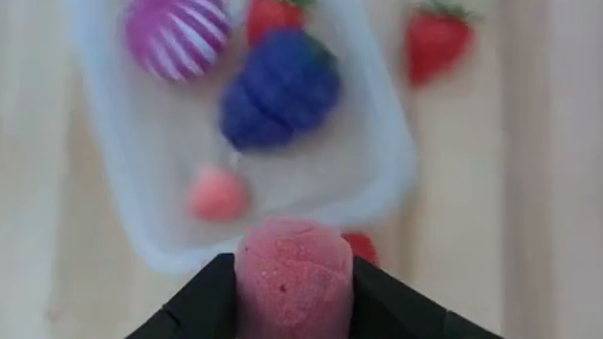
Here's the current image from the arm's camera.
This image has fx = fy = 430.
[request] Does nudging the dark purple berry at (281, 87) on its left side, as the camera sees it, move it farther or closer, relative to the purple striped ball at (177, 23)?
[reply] Farther
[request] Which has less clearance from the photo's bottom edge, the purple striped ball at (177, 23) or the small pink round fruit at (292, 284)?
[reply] The small pink round fruit
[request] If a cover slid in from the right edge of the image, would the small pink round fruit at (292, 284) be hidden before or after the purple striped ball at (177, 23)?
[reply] Before
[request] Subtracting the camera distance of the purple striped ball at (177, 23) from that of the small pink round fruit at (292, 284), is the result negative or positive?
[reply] Negative
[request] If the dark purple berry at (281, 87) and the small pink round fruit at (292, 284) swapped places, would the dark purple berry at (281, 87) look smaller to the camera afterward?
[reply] No
